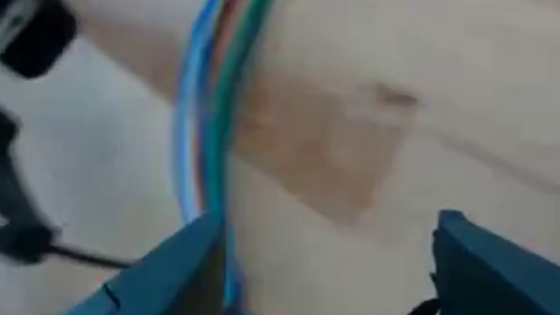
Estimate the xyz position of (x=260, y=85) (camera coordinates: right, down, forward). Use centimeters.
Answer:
(-0.6, -2.4, 19.3)

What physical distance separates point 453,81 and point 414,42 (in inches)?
0.68

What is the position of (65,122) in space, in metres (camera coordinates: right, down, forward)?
(-0.098, -0.016, 0.266)

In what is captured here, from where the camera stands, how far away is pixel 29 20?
25.0 centimetres

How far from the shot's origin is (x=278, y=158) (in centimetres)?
18.4

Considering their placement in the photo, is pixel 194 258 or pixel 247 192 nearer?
pixel 194 258

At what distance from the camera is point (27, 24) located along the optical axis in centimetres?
25.0

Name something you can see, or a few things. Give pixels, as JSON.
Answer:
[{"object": "cables", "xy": [229, 58]}]

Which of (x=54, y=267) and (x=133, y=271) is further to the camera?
(x=54, y=267)

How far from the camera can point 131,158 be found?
0.230 m

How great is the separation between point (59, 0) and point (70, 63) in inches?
1.16

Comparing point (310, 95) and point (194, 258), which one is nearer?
point (194, 258)

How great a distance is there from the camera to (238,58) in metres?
0.202

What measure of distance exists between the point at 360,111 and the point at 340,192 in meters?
0.024

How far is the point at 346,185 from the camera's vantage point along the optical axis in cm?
16.7

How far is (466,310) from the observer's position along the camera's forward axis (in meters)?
0.090

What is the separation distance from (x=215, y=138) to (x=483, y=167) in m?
0.093

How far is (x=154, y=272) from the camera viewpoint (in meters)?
0.079
